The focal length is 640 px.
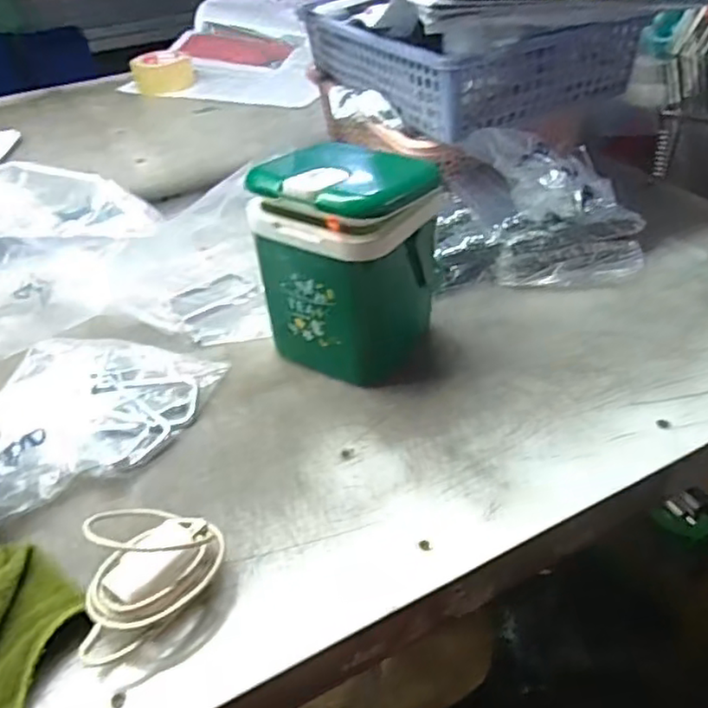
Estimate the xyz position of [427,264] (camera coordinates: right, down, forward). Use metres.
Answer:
(0.058, -0.071, 0.515)

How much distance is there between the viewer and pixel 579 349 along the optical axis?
53.4cm

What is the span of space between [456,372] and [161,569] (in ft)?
0.896

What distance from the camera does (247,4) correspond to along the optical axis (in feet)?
4.527

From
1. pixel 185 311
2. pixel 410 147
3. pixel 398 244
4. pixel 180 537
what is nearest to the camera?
pixel 180 537

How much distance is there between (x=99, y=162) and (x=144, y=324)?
0.476 metres

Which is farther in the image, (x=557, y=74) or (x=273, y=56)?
(x=273, y=56)

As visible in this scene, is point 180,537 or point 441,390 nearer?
point 180,537

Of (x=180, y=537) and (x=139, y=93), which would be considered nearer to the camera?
(x=180, y=537)

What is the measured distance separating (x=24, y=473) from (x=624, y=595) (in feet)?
3.068

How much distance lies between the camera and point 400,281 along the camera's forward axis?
1.580 ft

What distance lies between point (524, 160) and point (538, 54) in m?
0.099

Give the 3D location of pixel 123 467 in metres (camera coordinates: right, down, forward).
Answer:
(-0.167, 0.082, 0.466)

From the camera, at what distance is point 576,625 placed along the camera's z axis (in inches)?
45.09

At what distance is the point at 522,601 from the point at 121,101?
3.781ft

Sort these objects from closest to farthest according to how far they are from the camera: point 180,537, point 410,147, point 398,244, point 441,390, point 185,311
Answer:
point 180,537 < point 398,244 < point 441,390 < point 185,311 < point 410,147

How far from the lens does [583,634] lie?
3.736 ft

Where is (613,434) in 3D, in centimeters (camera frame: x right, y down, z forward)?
(18.6, 5.8, 46.3)

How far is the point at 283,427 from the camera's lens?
0.490 metres

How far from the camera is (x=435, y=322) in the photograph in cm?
57.6

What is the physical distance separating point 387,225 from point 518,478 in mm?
193

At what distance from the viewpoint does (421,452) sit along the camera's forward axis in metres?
0.458

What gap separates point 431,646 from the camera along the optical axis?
0.943m
